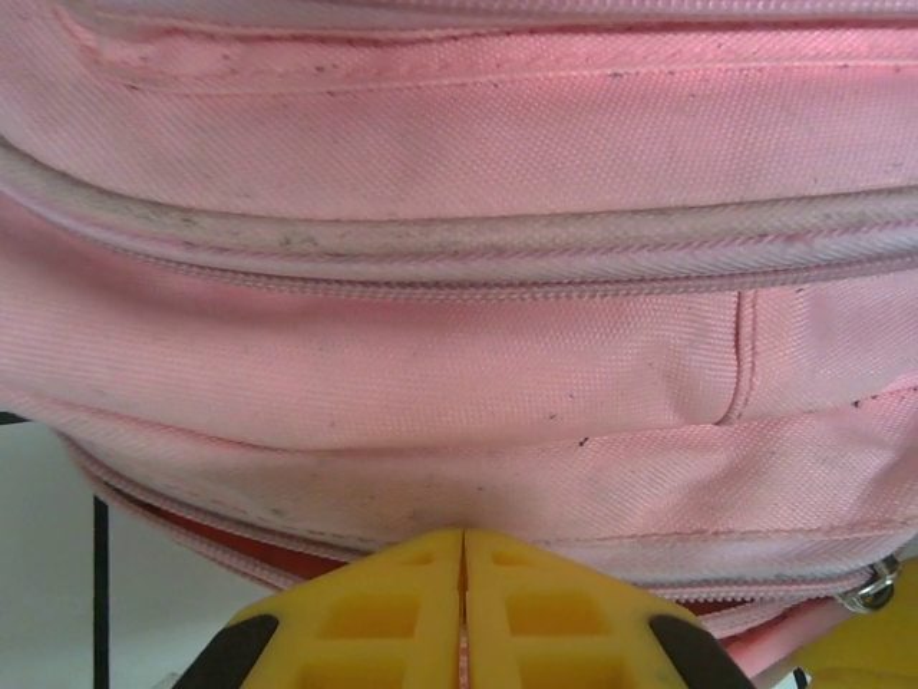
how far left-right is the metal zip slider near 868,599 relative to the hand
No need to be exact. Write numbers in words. Right: seventy-four millimetres.
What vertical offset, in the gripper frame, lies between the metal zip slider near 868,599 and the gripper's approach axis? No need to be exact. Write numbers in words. Down: fifteen millimetres.
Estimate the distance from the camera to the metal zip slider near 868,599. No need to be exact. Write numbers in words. One hundred three millimetres.
